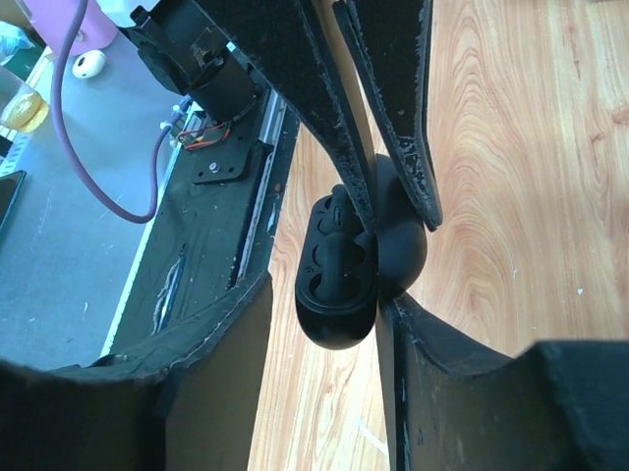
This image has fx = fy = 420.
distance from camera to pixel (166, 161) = 19.7 inches
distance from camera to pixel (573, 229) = 10.7 inches
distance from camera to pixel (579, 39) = 13.0 inches
